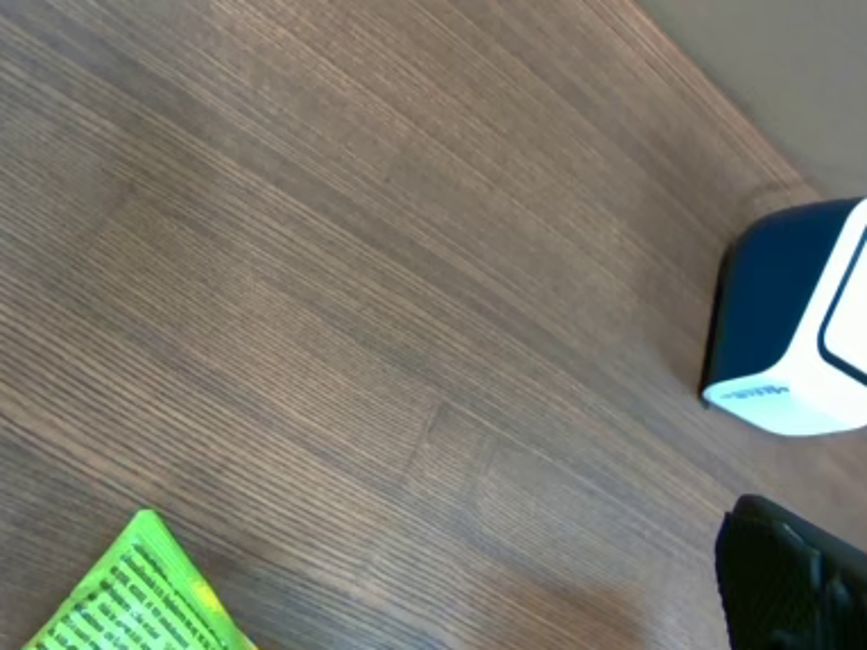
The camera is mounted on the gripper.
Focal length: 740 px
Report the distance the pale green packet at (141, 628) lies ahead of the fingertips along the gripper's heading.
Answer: Approx. 9 cm
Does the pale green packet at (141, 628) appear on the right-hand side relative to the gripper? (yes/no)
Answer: No
